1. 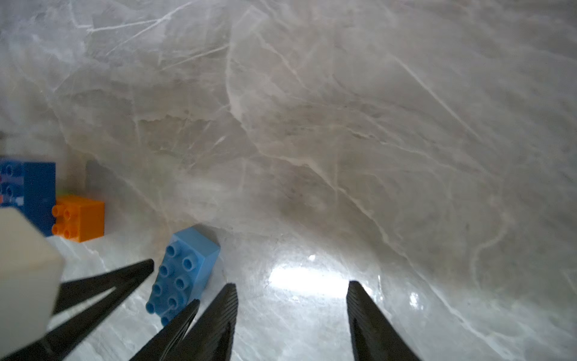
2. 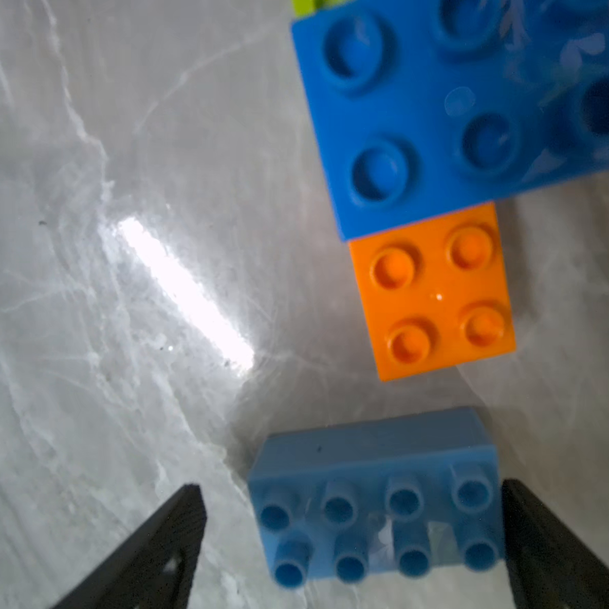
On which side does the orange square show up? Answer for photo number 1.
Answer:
left
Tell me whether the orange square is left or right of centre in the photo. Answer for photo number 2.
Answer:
right
